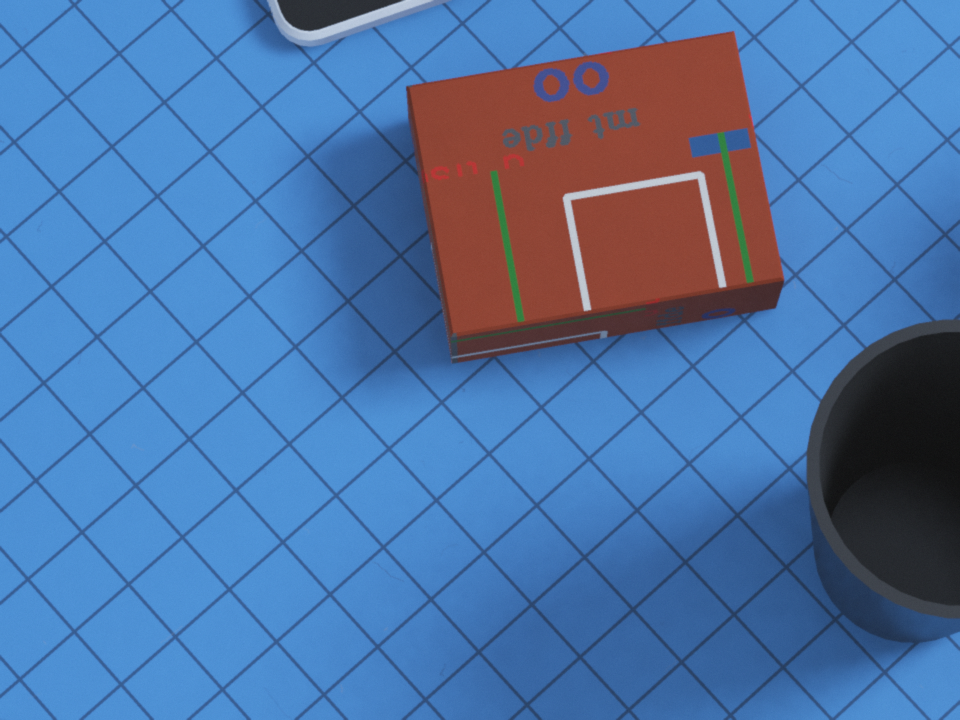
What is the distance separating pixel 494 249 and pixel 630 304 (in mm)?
37

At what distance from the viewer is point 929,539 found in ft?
3.053

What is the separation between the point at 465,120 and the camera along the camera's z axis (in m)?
0.930

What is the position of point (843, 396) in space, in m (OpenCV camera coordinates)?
(0.085, 0.008, 0.847)

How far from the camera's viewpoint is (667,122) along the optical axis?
0.929 metres

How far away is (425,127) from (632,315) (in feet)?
0.234

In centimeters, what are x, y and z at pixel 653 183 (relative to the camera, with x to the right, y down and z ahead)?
(4.4, -4.5, 92.6)

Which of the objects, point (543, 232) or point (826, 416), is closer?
point (826, 416)

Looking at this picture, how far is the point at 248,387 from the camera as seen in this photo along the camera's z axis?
94.5 cm

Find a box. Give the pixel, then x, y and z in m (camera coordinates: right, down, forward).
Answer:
(594,197), at (0.029, -0.041, 0.925)

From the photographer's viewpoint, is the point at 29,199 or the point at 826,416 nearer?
the point at 826,416

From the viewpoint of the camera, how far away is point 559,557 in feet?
3.064

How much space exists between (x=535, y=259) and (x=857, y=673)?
13.4 centimetres

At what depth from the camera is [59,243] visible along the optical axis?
0.954 meters

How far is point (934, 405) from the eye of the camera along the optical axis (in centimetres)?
89.3

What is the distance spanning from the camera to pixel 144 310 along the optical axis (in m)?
0.949

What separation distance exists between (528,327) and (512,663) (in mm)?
86
